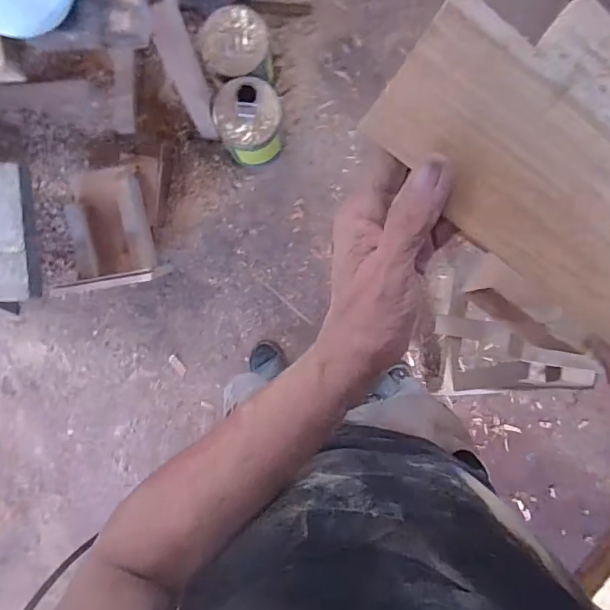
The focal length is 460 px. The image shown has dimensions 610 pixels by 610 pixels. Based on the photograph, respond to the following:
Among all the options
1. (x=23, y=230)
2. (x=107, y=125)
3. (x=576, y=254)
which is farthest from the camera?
(x=107, y=125)

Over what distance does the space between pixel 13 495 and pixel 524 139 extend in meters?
1.526

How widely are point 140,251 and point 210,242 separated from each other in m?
0.189

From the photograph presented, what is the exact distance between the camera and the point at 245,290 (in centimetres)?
130.7

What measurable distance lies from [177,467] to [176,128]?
44.39 inches

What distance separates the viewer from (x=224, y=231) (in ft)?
4.205

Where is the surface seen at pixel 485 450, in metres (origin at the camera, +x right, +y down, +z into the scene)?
(0.508, 0.413, 1.316)

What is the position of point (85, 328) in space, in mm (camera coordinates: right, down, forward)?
(-621, 67, 1292)

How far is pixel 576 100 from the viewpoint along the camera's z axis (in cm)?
23.2

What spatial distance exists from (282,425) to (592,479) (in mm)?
1354

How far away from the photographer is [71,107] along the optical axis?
1193 mm

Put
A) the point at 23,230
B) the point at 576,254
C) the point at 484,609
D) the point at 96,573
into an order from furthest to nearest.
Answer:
1. the point at 23,230
2. the point at 96,573
3. the point at 576,254
4. the point at 484,609

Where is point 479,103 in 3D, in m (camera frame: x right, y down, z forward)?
(0.086, -0.099, 0.235)

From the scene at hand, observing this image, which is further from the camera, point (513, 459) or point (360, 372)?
point (513, 459)

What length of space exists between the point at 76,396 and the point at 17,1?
1003 mm

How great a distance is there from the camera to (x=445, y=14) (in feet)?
0.731

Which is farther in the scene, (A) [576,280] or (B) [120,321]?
(B) [120,321]

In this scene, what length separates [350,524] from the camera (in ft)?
0.962

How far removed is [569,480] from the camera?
4.300 ft

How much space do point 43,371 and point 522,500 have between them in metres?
1.391

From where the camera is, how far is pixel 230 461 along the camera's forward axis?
0.301m

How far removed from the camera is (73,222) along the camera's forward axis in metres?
1.216

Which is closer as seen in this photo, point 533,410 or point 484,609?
point 484,609
